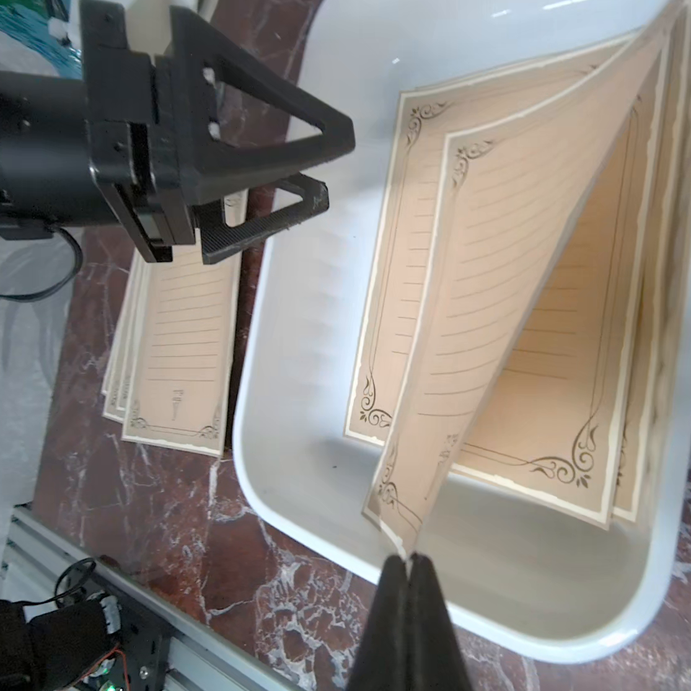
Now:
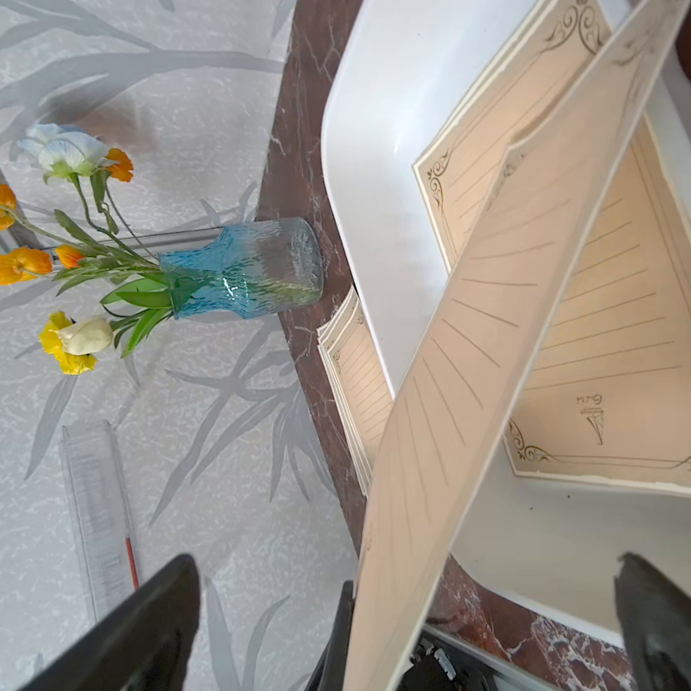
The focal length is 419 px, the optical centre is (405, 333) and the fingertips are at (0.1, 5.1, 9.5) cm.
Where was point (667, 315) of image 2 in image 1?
[578, 332]
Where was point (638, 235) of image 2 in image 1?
[589, 258]
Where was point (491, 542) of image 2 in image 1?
[276, 481]
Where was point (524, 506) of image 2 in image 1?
[327, 462]
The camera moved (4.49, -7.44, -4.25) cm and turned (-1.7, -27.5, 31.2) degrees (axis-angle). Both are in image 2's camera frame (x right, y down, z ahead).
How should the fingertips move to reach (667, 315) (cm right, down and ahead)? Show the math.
In image 1: (578, 332)
Lens distortion: small
Corrected for the turn = (578, 332) rotated by (1.7, 27.5, -31.2) degrees = (844, 121)
Shift in y = 121 - 315 = -194 px
Pixels from centre = 121 - 333 = -212 px
Depth = (focal length * move down - pixels from centre * move ahead) / shift = (419 * (-7.44) - (-212) * (-4.25)) / (-194) = (-3117.36 - 901) / (-194) = -4018.36 / (-194) = 20.7 cm
Right of the camera = (x - centre x) * depth / focal length = (667 - 405) * 20.7 / 419 = 12.9 cm
Down from the camera = (y - centre y) * depth / focal length = (315 - 333) * 20.7 / 419 = -0.9 cm
From the fingertips = (right, down, depth) - fingertips = (12.9, -0.9, 20.7) - (0.1, 5.1, 9.5) = (12.8, -6.0, 11.2) cm
Would the fingertips close on that exact spot? no
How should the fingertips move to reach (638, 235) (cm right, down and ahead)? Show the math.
In image 1: (589, 258)
Lens distortion: small
Corrected for the turn = (589, 258) rotated by (1.7, 27.5, -31.2) degrees = (800, 26)
Shift in y = 26 - 235 = -209 px
Pixels from centre = 26 - 333 = -307 px
Depth = (focal length * move down - pixels from centre * move ahead) / shift = (419 * (-7.44) - (-307) * (-4.25)) / (-209) = (-3117.36 - 1304.75) / (-209) = -4422.11 / (-209) = 21.2 cm
Right of the camera ≈ 11.9 cm
Down from the camera ≈ -4.7 cm
From the fingertips = (right, down, depth) - fingertips = (11.9, -4.7, 21.2) - (0.1, 5.1, 9.5) = (11.8, -9.8, 11.7) cm
Would the fingertips close on that exact spot? no
